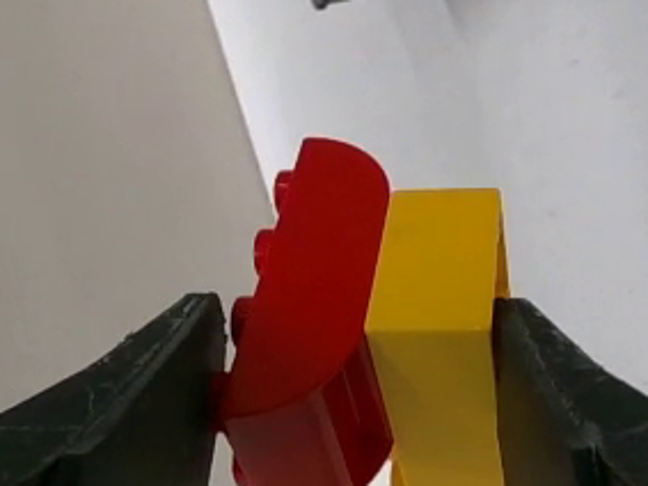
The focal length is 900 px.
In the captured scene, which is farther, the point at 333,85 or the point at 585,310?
the point at 333,85

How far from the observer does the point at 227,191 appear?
2.163 feet

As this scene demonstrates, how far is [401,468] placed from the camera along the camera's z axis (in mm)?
156

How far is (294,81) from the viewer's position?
585mm

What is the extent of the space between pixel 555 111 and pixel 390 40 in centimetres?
12.9

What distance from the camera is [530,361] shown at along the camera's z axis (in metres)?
0.111

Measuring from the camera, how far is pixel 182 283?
63.3 centimetres

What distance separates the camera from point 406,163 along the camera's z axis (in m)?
0.485

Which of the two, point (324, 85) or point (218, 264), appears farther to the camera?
point (218, 264)

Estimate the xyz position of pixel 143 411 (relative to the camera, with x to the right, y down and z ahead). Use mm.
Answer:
(-20, 19, 104)

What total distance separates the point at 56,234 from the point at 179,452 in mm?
511

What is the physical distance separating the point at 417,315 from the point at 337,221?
0.088 feet

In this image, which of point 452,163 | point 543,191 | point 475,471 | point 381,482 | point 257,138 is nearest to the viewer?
point 475,471

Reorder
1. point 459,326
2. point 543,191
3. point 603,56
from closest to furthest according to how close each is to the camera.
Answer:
point 459,326 → point 603,56 → point 543,191

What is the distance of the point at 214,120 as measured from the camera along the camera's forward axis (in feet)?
2.185

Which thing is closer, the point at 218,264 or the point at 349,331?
the point at 349,331

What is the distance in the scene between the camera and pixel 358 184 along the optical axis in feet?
0.519

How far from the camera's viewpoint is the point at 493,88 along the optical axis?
401mm

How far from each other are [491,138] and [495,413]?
11.28 inches

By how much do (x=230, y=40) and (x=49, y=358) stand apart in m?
0.258

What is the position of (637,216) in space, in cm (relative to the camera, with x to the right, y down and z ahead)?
(12.2, -1.0, 34.1)

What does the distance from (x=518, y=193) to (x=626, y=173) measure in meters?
0.069

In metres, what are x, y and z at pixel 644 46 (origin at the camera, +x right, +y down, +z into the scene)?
(0.117, -0.071, 0.316)
